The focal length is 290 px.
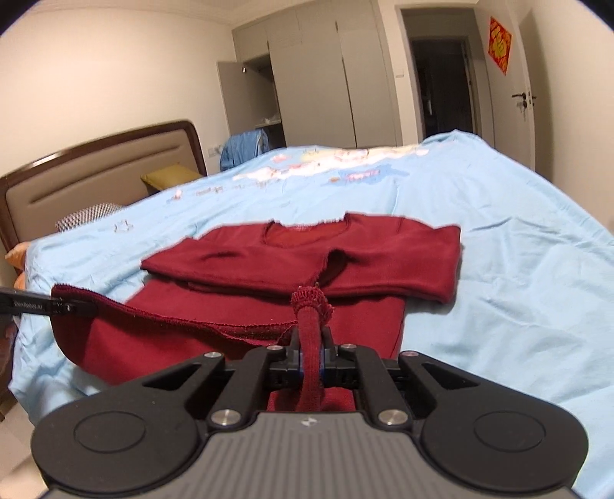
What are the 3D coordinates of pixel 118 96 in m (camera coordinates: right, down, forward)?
(-1.635, -1.454, 1.677)

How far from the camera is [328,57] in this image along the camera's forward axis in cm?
247.4

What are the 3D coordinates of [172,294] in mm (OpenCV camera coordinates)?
(-203, 39, 384)

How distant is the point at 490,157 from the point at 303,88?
8.824 feet

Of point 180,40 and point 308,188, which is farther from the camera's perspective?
point 180,40

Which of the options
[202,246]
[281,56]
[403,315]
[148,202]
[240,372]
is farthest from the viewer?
[281,56]

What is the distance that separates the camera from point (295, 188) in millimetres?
907

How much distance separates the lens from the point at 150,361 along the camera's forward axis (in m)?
0.187

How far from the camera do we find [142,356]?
18.8 centimetres

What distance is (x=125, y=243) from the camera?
0.724 metres

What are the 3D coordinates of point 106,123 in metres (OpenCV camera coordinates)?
(-1.668, -1.182, 1.648)

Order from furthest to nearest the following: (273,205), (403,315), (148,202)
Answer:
(148,202), (273,205), (403,315)

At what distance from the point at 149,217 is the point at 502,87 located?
2861 mm

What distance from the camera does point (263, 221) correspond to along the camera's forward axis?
646 mm

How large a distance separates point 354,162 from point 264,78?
10.434 feet

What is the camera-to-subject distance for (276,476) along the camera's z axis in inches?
1.59

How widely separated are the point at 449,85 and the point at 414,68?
5.096 feet

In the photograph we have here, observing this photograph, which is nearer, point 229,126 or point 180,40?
point 180,40

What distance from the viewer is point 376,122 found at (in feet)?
8.779

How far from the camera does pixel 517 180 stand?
0.553 m

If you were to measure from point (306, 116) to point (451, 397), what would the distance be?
334.2 cm

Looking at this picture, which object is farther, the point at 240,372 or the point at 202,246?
the point at 202,246

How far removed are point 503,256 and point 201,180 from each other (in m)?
1.421
